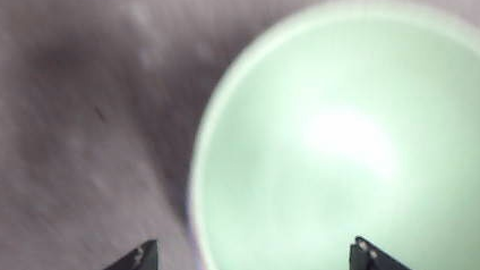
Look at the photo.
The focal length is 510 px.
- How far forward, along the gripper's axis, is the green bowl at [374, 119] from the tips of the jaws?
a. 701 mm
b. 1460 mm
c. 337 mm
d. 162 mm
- d
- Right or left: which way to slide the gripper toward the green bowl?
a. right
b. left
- a
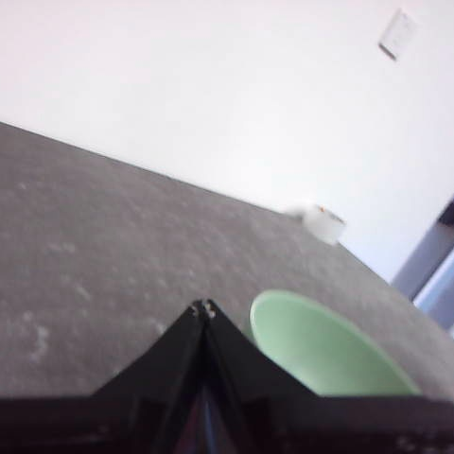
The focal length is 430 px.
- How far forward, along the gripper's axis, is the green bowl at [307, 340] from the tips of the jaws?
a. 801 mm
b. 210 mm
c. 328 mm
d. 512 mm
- b
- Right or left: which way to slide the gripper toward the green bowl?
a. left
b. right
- b
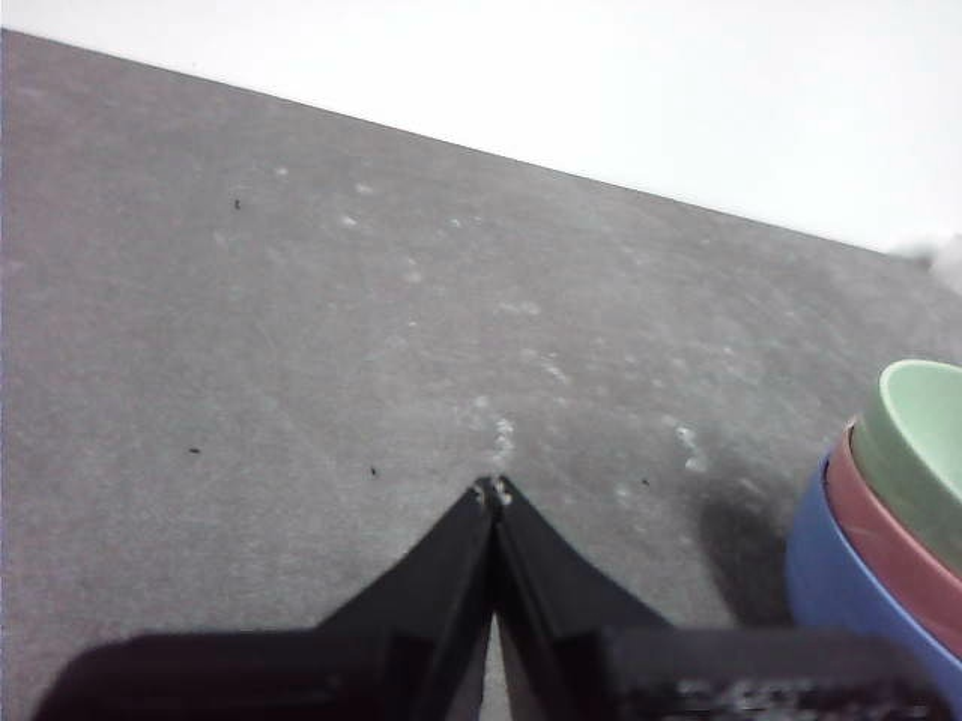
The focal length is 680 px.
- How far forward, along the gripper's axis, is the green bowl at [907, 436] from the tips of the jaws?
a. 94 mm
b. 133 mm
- a
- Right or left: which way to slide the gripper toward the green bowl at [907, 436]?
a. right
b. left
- a
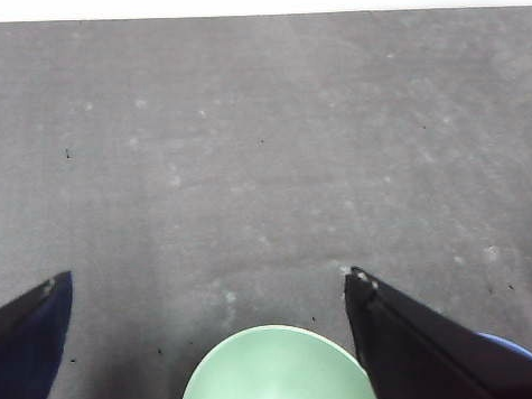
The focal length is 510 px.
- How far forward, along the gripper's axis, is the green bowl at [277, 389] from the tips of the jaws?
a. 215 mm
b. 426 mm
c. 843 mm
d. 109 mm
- a
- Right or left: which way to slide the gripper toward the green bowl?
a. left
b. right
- b
